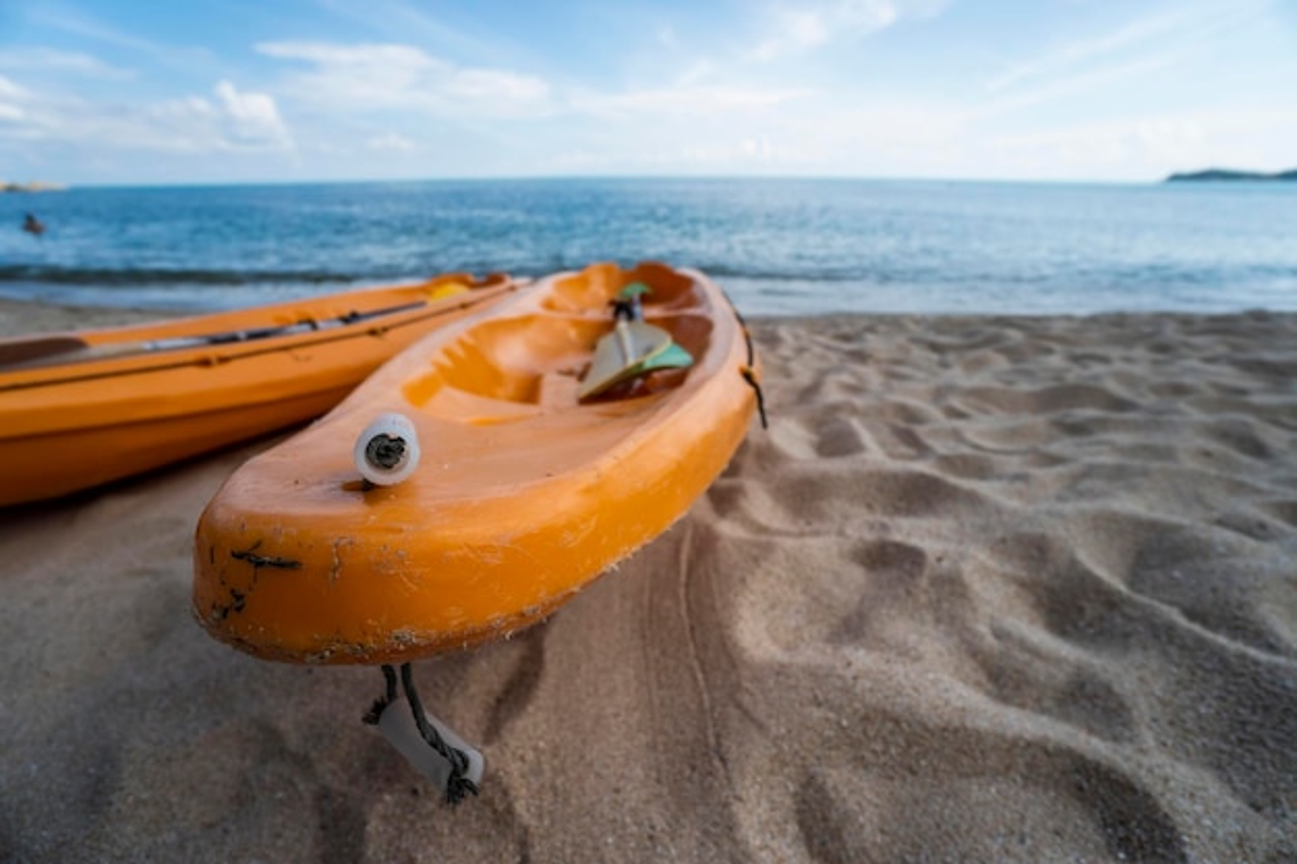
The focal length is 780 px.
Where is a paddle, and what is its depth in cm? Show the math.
Position in the image: (630, 349)
Edge pixels: (585, 398), (647, 289)
Span in the image = √((647 - 585)² + (398 - 289)²) = 125 px
Physical span ≈ 50.4 cm
Distance from the camera = focal length × physical span / span in the image = 780 × 50.4 / 125 = 314.5 cm
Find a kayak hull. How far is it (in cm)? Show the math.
Position in the image: (475, 481)
Edge pixels: (202, 622), (744, 340)
Span in the image = √((744 - 202)² + (622 - 340)²) = 611 px
Physical span ≈ 114.4 cm
Distance from the camera = focal length × physical span / span in the image = 780 × 114.4 / 611 = 146.0 cm
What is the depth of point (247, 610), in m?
1.242
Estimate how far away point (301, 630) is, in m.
1.225
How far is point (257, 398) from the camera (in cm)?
331.9
